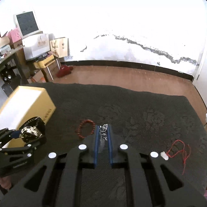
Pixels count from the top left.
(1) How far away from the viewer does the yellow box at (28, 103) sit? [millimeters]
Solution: 321
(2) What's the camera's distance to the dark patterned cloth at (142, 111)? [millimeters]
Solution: 340
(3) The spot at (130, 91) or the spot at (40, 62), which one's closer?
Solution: spot at (130, 91)
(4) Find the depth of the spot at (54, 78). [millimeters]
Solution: 1416
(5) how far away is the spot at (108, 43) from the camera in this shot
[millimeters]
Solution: 1262
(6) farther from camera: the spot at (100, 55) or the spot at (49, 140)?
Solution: spot at (100, 55)
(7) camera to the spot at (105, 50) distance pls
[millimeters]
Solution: 1363
